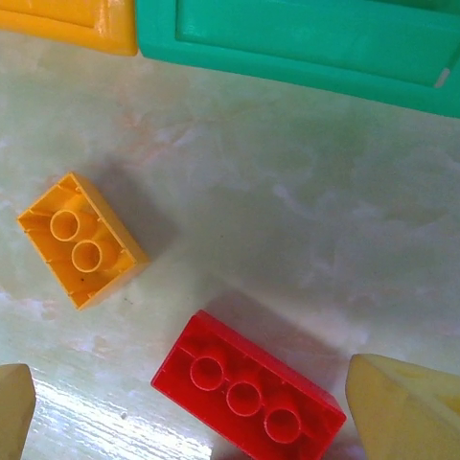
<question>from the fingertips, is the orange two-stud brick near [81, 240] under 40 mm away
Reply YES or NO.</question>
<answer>NO.</answer>
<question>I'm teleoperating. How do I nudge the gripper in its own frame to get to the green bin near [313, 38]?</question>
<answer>42 mm to the right, 78 mm up, 68 mm forward.</answer>
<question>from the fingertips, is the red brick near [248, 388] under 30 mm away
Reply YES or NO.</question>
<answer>NO.</answer>
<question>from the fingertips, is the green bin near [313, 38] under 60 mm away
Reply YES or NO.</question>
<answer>NO.</answer>
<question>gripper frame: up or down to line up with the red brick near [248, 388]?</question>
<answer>Down.</answer>
